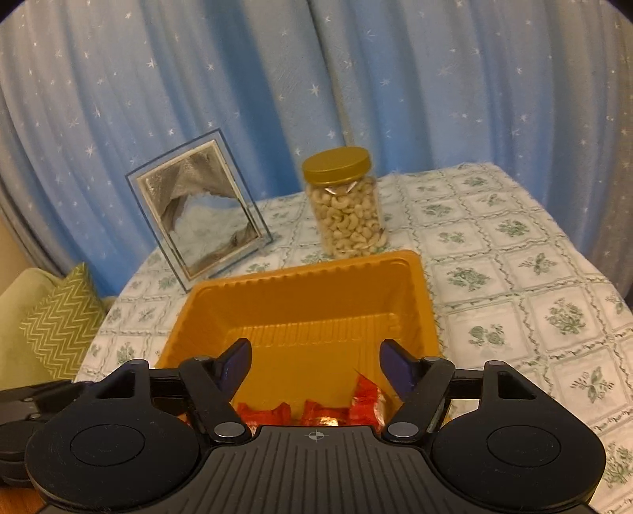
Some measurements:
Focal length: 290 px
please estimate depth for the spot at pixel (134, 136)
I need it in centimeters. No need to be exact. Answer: It's about 63 centimeters away.
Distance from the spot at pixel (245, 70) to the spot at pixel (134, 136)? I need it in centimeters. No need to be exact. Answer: Straight line: 35 centimeters.
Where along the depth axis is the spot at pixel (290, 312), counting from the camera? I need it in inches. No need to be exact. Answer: The camera is 13 inches from the spot at pixel (290, 312).
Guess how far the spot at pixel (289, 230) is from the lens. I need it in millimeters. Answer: The spot at pixel (289, 230) sits about 536 millimeters away.
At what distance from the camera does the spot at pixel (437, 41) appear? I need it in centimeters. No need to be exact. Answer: It's roughly 43 centimeters from the lens.
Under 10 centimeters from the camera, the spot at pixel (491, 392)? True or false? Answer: True
